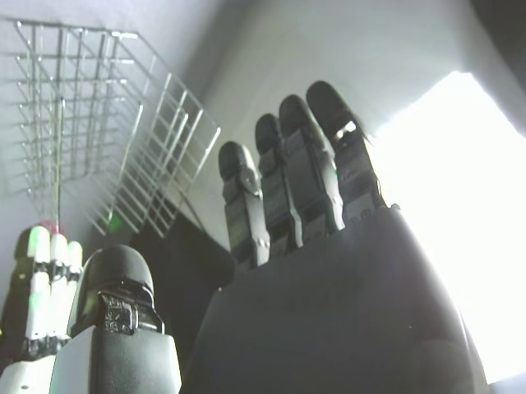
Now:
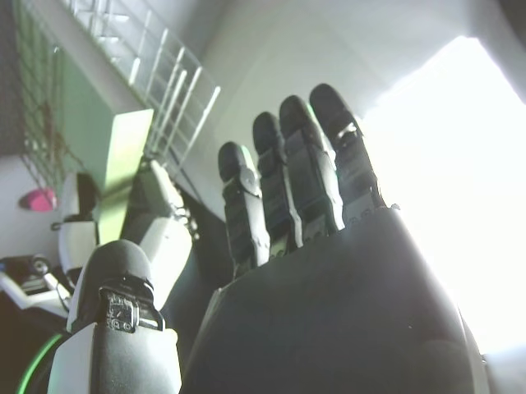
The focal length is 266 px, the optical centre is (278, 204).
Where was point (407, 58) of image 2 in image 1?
[403, 93]
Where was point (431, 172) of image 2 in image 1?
[433, 202]
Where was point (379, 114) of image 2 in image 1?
[378, 146]
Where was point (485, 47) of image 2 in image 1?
[479, 81]
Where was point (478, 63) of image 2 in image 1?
[474, 96]
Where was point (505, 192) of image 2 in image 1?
[509, 220]
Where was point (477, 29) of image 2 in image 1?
[471, 64]
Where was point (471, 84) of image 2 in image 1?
[468, 116]
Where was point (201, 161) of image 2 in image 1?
[204, 192]
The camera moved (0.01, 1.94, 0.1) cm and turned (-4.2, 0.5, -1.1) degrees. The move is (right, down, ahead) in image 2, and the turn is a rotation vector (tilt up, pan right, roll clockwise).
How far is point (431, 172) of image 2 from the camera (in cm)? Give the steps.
In image 1: (433, 202)
Lens distortion: small
With the camera's turn undone = (433, 202) rotated by (4.2, -0.5, 1.1) degrees = (431, 185)
Shift in y = 185 - 172 = 13 px
Pixels from centre = 185 - 204 = -19 px
Depth = (focal length * move down - pixels from centre * move ahead) / shift = (266 * 1.94 - (-19) * 0.1) / 13 = (516.04 - (-1.9)) / 13 = 517.94 / 13 = 39.8 cm
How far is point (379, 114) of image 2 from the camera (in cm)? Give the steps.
In image 1: (378, 146)
Lens distortion: small
With the camera's turn undone = (378, 146) rotated by (4.2, -0.5, 1.1) degrees = (378, 127)
Shift in y = 127 - 114 = 13 px
Pixels from centre = 127 - 204 = -77 px
Depth = (focal length * move down - pixels from centre * move ahead) / shift = (266 * 1.94 - (-77) * 0.1) / 13 = (516.04 - (-7.7)) / 13 = 523.74 / 13 = 40.3 cm
